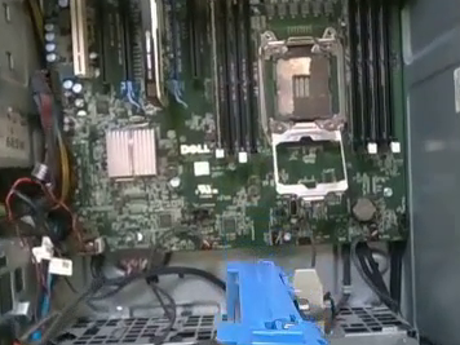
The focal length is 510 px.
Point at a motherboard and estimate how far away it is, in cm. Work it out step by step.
Location: (222, 56)
Edge pixels: (58, 86), (401, 70)
Size in the image = √((401 - 58)² + (86 - 70)²) = 343 px
Physical size ≈ 31.0 cm
Depth = focal length × physical size / size in the image = 510 × 31.0 / 343 = 46.1 cm
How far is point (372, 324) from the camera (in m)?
0.42
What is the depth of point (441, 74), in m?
0.38
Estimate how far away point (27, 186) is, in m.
0.39
